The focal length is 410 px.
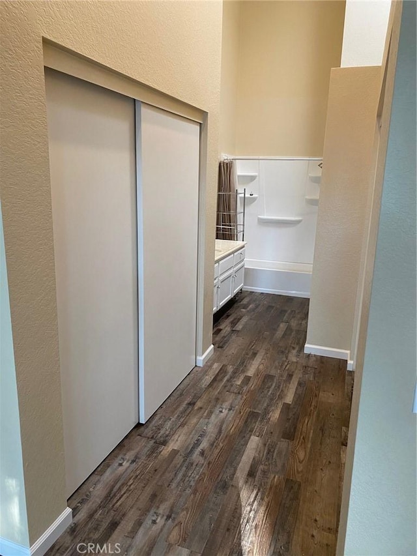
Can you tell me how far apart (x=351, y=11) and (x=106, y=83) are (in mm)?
2509

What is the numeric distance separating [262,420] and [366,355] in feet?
6.02

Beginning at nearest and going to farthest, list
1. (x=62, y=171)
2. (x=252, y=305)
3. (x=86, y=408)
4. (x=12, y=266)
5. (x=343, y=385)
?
(x=12, y=266) → (x=62, y=171) → (x=86, y=408) → (x=343, y=385) → (x=252, y=305)

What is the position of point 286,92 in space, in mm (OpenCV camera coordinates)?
(1058, -2523, 5605)

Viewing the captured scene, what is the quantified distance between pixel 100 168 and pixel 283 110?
4.39 metres

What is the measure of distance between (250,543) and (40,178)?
1708mm

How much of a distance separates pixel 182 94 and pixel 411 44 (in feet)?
6.20

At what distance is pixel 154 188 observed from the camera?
7.89ft

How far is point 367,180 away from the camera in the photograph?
10.5ft

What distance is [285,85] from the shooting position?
18.3ft

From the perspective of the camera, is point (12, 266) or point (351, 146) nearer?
point (12, 266)

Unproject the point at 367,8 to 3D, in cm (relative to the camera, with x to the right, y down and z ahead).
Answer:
(126, -214, 327)

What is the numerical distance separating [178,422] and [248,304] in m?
2.70

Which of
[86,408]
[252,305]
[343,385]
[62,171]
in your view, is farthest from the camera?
[252,305]

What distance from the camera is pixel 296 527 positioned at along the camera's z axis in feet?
6.09

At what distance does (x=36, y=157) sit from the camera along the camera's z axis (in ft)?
4.75

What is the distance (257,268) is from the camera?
5781 millimetres

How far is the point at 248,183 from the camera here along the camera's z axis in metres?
5.98

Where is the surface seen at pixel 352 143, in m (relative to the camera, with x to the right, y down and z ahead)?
(1.13, -1.05, 3.23)

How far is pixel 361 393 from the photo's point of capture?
3.38ft

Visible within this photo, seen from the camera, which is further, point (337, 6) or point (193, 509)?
point (337, 6)

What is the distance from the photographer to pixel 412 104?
88cm

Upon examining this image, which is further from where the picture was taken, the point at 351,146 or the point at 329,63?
the point at 329,63
